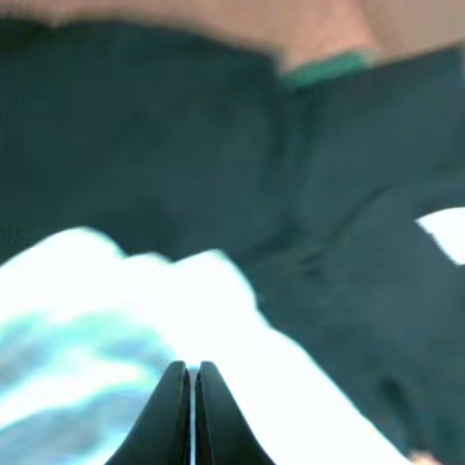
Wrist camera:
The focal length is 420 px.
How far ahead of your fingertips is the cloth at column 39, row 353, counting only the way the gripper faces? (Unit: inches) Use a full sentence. The along-axis distance from the fingertips to the cloth at column 39, row 353 works out to 1.2 in.
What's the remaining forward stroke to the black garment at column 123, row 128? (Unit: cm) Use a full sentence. The forward offset of the black garment at column 123, row 128 from the gripper's fingertips along the gripper's axis is 8.3 cm.
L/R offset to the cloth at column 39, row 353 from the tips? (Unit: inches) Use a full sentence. The left/right displacement of the cloth at column 39, row 353 relative to the tool tip is 1.9 in to the left.
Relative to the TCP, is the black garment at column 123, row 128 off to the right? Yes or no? no
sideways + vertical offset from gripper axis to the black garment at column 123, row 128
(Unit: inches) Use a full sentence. The sideways and vertical offset from the gripper's axis to the black garment at column 123, row 128 is 1.0 in to the left and 1.6 in up.
